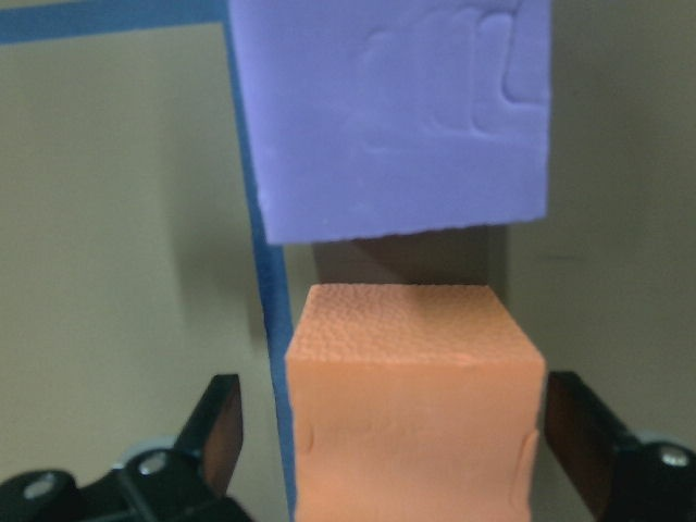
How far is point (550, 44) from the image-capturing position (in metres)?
0.151

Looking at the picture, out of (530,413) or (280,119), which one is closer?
(280,119)

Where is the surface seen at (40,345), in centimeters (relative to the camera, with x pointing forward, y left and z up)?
(18.1, 11.3, -3.1)

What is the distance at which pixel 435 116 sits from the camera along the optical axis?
9.7 cm

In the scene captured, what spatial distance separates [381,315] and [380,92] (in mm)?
67

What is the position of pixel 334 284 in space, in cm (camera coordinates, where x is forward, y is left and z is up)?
(17.1, 0.8, -0.8)

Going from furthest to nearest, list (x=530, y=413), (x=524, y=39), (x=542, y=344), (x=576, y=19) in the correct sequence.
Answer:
(x=542, y=344), (x=576, y=19), (x=530, y=413), (x=524, y=39)

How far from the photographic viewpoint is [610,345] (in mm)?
174

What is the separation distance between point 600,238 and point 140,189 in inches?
5.92

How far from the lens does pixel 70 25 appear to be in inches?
6.08

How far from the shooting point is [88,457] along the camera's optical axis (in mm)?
192

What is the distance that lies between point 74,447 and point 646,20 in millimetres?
242

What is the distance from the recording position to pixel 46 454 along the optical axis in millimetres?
192

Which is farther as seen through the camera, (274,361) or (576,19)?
(274,361)

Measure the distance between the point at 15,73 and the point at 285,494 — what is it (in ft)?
0.561

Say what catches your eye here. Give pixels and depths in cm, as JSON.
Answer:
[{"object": "orange cube", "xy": [413, 404], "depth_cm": 11.9}, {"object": "purple cube", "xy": [392, 121], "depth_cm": 9.6}]

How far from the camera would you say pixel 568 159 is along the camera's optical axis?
159 mm

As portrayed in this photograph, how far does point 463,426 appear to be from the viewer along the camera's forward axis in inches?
4.70
